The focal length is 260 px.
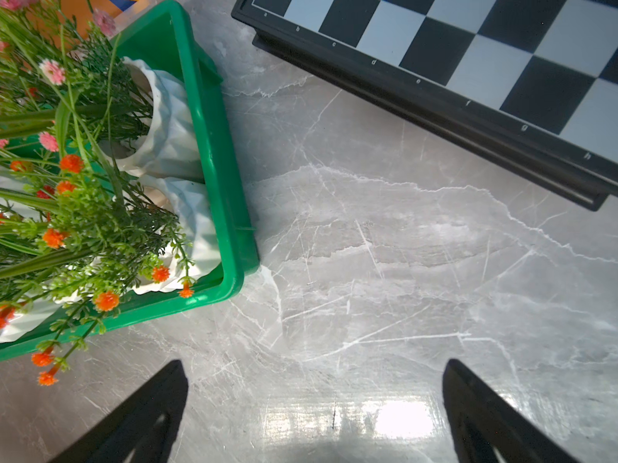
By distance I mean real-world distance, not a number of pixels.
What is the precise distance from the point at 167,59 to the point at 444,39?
10.23 inches

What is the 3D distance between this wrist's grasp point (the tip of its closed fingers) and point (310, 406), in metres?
0.174

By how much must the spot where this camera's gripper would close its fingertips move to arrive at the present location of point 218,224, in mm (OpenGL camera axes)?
(-72, 54, -104)

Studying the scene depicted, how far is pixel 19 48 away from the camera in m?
0.155

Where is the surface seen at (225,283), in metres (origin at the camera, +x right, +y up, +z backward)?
(-0.063, -0.036, -0.196)

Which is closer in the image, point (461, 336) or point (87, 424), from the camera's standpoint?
point (461, 336)

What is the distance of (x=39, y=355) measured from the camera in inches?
5.14

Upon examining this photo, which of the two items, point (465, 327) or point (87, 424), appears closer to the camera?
point (465, 327)

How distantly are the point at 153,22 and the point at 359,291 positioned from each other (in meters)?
0.287

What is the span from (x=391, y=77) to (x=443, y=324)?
179 mm

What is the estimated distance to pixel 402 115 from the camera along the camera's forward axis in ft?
0.702

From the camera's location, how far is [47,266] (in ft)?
0.414

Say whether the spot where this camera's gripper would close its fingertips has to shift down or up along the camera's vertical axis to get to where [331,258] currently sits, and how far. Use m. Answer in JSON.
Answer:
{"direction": "up", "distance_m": 0.026}

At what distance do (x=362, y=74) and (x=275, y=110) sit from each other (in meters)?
0.099

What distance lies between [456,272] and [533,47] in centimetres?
14.5

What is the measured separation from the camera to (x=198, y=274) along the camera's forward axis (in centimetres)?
21.0

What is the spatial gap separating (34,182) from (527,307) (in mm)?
324

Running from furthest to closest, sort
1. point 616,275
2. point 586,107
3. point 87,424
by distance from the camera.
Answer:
point 87,424
point 616,275
point 586,107

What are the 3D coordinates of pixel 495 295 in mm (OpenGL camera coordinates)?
(139, -44, -192)

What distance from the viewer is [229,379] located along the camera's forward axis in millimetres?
268

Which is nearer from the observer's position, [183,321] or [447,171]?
[447,171]

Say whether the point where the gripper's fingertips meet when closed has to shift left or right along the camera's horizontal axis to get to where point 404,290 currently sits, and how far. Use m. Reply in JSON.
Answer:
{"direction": "right", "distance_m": 0.077}

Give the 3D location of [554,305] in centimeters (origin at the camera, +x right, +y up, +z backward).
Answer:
(17.2, -4.9, -18.1)

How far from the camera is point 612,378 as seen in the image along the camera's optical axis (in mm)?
170

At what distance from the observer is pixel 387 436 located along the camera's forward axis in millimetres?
216

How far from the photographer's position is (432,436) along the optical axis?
0.673 feet

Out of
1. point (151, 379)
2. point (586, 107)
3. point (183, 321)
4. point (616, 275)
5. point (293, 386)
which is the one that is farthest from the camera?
point (183, 321)
